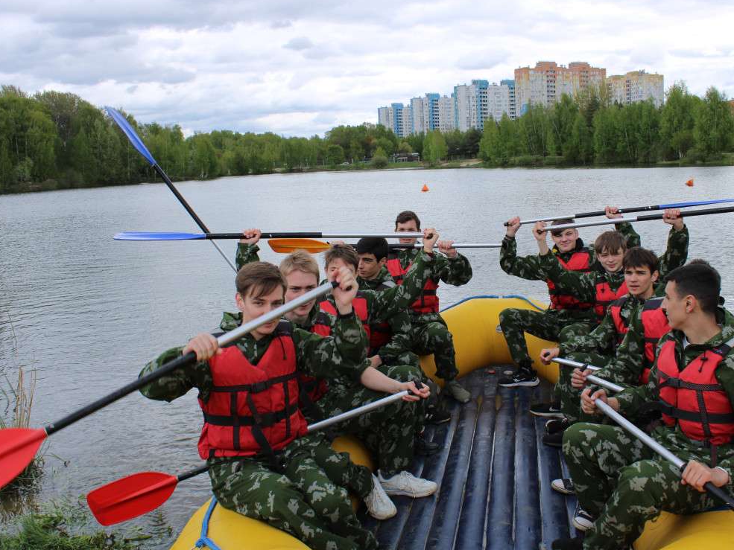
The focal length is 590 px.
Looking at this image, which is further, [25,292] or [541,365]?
[25,292]

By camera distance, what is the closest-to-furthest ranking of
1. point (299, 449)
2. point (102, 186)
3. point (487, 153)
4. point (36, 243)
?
point (299, 449) < point (36, 243) < point (102, 186) < point (487, 153)

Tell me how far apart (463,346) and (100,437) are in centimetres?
368

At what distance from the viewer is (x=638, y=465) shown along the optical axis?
88.2 inches

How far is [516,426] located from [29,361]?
692 cm

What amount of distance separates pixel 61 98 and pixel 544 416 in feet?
192

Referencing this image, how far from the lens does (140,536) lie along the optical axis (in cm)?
401

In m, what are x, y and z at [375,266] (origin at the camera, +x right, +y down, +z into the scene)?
(0.06, -0.06, 4.06)

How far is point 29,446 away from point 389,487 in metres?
1.70

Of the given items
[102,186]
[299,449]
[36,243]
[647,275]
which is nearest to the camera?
[299,449]

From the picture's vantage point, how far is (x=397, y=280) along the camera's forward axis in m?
4.92

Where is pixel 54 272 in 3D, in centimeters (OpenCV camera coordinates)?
(-706, -5, 1378)

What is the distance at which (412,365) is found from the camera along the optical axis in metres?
3.61

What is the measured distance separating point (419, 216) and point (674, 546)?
17.4 meters

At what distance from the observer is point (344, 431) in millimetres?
3203

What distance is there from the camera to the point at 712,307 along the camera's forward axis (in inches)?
89.9

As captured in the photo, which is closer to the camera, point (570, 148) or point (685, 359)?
point (685, 359)

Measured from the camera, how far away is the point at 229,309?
33.3 ft

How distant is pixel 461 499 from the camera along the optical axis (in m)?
3.05

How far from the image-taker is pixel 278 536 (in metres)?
2.33

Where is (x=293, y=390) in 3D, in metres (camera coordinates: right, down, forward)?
(-0.33, 0.52, 2.67)

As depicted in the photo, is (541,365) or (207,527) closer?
(207,527)

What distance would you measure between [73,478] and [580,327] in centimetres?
430
